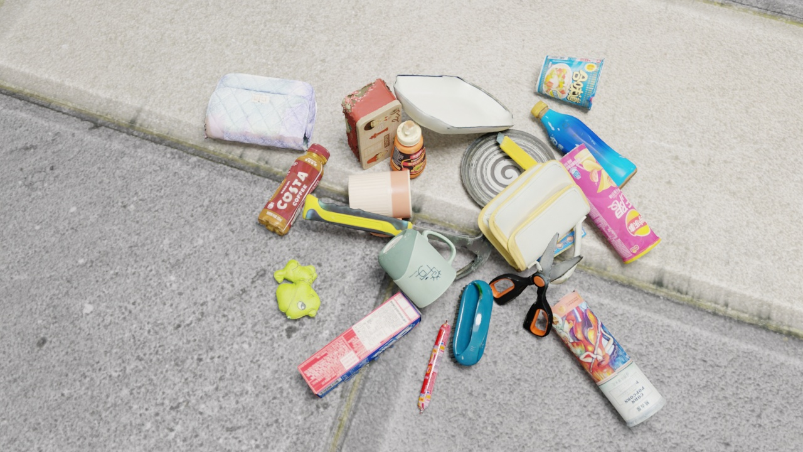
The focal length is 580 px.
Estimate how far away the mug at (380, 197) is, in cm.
101.3
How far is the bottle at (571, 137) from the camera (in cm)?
105.5
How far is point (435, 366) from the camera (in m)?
0.924
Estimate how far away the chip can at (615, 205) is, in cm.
99.1
